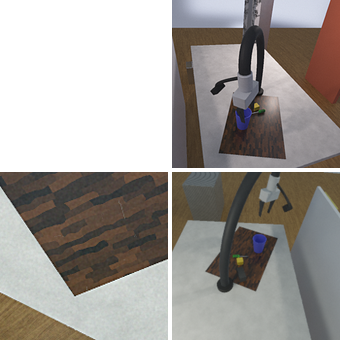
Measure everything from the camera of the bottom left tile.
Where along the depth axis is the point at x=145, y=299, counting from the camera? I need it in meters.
0.488 m or so.
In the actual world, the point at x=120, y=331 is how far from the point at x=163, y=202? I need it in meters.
About 0.224 m, straight-line.
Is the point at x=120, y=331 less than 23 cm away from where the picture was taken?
nope
